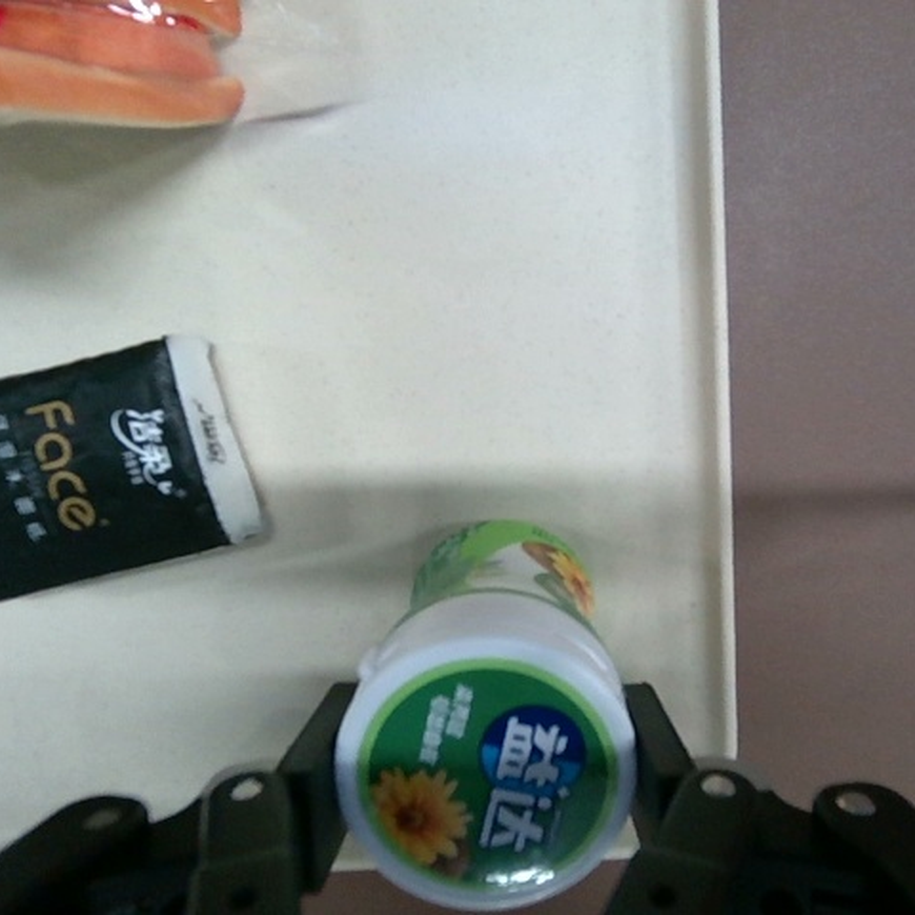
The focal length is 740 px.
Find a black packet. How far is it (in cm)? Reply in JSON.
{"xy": [79, 467], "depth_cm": 17.7}
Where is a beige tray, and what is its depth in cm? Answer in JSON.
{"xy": [479, 286], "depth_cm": 19.8}
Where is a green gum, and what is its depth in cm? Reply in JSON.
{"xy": [483, 755], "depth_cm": 12.7}
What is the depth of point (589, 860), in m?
0.131
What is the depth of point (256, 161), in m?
0.194
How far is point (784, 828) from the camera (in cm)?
10.1
